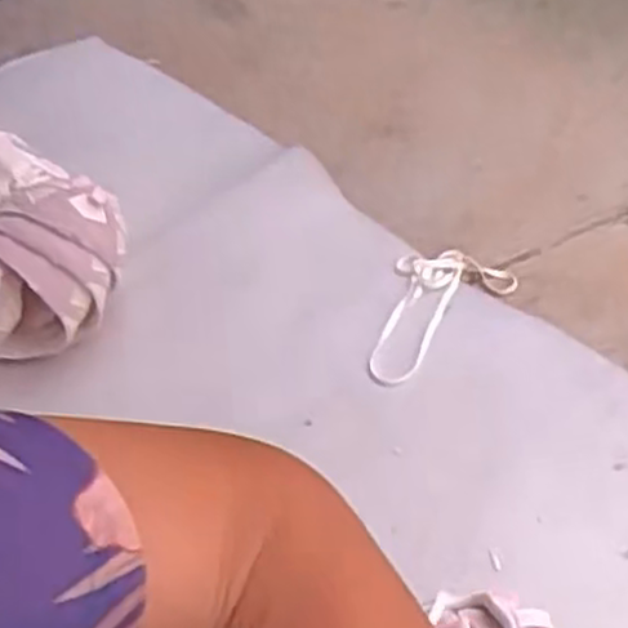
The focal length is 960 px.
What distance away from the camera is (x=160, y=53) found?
68.40 inches

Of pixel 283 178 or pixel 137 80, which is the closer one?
pixel 283 178

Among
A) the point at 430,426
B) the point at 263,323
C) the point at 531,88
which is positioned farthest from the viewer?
the point at 531,88

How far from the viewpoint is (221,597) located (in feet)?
0.895

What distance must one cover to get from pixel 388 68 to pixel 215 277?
1.635ft

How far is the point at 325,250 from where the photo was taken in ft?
4.309

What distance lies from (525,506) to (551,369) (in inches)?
7.78

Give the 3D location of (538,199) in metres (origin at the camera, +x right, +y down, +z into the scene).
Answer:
(0.314, -0.161, 1.336)

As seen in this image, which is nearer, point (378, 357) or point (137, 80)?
point (378, 357)

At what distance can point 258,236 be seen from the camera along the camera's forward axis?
54.23 inches

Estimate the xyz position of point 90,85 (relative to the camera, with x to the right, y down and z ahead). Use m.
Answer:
(-0.333, -0.345, 1.589)

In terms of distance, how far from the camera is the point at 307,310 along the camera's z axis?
50.20 inches

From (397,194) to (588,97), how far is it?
354 millimetres

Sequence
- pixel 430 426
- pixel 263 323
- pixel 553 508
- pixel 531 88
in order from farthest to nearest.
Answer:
pixel 531 88, pixel 263 323, pixel 430 426, pixel 553 508

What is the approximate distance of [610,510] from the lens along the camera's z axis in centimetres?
95.8

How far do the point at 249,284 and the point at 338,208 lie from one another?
15.9cm

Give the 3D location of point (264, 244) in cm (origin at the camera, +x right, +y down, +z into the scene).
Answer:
(-6.3, -9.4, 136.8)

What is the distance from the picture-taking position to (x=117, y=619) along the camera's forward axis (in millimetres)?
248

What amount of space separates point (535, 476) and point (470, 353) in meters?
0.200

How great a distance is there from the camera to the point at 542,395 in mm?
1096

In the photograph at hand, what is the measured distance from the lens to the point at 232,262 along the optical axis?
1370mm

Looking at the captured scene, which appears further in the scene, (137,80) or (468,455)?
(137,80)

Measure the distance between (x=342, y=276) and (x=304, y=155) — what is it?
21.4 centimetres
